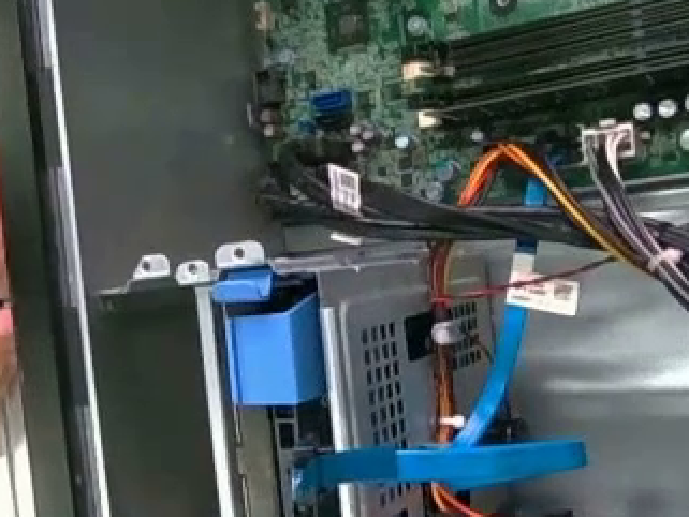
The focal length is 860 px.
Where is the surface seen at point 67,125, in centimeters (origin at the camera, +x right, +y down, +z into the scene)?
(-8.7, -4.2, 26.8)

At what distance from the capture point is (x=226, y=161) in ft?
1.211

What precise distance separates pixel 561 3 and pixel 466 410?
6.47 inches

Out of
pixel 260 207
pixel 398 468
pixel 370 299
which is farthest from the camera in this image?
pixel 260 207

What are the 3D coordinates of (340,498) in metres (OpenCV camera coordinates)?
(-0.001, 0.070, 0.247)

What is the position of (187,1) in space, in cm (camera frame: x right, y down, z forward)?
(-6.6, -10.8, 35.7)

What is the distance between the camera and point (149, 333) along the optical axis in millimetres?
306

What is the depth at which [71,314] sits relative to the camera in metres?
0.267

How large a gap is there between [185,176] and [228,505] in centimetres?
13.7

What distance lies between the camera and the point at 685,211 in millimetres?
326

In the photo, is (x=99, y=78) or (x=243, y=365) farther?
(x=99, y=78)

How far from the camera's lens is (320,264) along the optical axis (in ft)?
0.856

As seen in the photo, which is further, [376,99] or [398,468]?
[376,99]

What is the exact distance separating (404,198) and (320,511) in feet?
0.367

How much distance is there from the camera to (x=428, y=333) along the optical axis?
30.9 centimetres

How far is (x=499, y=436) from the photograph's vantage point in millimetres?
332

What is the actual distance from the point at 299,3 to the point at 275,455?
22.9 cm

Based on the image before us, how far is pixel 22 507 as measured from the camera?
535mm

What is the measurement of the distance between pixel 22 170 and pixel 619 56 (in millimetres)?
219

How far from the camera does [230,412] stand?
25.9cm

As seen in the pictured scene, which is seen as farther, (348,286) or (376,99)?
(376,99)

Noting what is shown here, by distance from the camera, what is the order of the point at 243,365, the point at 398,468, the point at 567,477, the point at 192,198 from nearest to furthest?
1. the point at 398,468
2. the point at 243,365
3. the point at 192,198
4. the point at 567,477

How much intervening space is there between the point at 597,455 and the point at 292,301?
0.579ft
